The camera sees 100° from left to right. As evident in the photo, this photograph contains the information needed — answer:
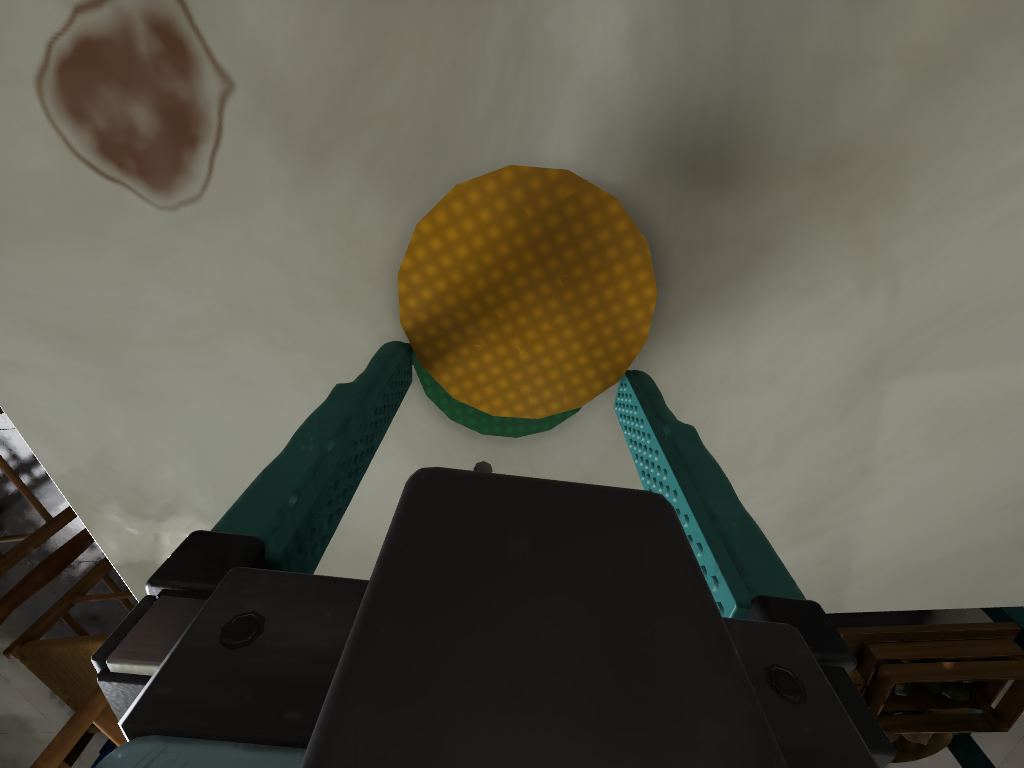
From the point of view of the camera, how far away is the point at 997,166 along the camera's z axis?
17.9 centimetres

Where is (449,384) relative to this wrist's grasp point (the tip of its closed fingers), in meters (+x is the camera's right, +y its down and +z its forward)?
(-0.025, 0.003, -0.004)

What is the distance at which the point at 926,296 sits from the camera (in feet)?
0.667

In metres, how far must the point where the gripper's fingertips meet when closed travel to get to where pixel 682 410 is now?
0.113

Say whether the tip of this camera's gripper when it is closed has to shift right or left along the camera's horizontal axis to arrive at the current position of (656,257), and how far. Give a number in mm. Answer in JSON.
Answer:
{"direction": "right", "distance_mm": 64}

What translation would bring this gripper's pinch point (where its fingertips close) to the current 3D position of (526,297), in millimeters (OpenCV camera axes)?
(3, -26, -20)

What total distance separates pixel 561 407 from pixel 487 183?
8.3 centimetres

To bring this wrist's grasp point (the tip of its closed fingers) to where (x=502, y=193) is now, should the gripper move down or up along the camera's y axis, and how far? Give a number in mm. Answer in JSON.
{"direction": "up", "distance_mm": 56}

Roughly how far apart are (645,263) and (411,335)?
8.4cm

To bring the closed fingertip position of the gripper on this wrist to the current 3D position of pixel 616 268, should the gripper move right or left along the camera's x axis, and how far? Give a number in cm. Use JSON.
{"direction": "right", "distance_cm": 3.3}

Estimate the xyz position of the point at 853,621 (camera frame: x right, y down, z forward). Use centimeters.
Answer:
(135.5, 94.2, 172.2)

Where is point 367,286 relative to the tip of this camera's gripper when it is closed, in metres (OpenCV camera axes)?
(-0.071, -0.043, 0.039)

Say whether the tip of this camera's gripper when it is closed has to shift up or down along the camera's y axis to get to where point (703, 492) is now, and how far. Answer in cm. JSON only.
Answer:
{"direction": "down", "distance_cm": 2.9}

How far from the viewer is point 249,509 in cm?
8.2

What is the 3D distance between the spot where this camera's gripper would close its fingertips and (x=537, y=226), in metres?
0.056

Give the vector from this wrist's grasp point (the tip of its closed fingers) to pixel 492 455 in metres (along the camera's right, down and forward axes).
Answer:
(-0.013, 0.044, 0.081)

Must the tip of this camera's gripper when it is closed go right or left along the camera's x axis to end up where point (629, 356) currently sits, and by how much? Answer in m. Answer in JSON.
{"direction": "right", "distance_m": 0.041}

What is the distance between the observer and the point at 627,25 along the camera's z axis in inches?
6.35

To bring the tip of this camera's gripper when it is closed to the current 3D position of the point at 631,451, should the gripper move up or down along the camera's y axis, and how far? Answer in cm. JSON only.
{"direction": "down", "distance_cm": 2.6}

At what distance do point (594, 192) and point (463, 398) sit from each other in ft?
0.279
